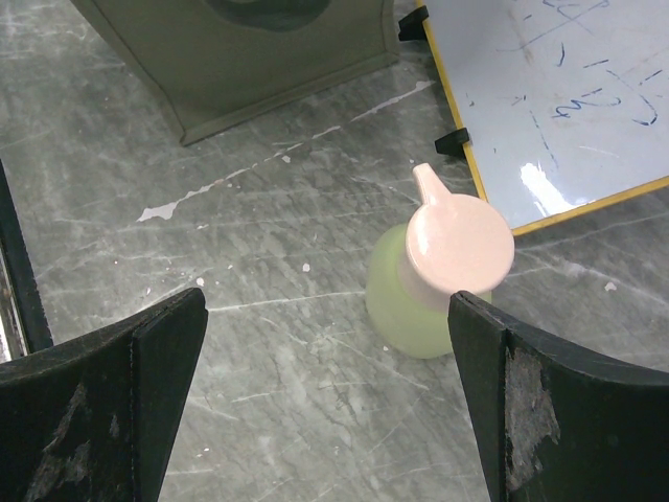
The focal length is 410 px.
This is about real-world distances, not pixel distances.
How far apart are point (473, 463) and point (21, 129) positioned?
533mm

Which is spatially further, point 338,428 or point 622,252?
point 622,252

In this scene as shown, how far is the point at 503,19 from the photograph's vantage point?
0.37m

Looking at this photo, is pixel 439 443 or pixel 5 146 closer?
pixel 439 443

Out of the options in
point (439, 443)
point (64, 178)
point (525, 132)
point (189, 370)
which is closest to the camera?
point (189, 370)

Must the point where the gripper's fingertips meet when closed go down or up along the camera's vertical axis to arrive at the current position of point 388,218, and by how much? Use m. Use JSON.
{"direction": "up", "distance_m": 0.045}

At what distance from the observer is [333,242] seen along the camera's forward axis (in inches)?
14.74

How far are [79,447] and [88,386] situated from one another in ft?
0.04

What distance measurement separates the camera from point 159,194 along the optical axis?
0.39 meters

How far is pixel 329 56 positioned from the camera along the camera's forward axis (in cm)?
41.0

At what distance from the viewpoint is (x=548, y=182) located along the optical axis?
12.95 inches

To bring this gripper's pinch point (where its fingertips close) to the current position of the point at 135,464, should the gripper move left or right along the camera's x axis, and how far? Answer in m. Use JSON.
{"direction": "left", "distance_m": 0.046}

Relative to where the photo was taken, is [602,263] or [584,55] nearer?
[584,55]

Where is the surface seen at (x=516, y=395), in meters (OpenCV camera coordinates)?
(0.040, 0.034, 0.095)

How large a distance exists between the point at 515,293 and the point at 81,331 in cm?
38.0

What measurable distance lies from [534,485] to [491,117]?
33.6 cm

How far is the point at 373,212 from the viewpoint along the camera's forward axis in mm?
383

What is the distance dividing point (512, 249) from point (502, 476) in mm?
102

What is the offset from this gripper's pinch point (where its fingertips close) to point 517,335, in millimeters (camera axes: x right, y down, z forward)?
(45, 4, -51)

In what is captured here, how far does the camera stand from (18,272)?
37.7 cm

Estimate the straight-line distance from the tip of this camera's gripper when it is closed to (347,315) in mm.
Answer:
208

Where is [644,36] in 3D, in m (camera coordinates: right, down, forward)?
(0.228, -0.160, 0.307)

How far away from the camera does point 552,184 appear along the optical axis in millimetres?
327

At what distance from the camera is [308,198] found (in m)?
0.39

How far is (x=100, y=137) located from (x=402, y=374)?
14.79 inches

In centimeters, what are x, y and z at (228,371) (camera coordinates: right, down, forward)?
(-9.5, 10.3, 34.0)

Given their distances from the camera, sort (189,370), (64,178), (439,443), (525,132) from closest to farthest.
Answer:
(189,370) → (439,443) → (525,132) → (64,178)
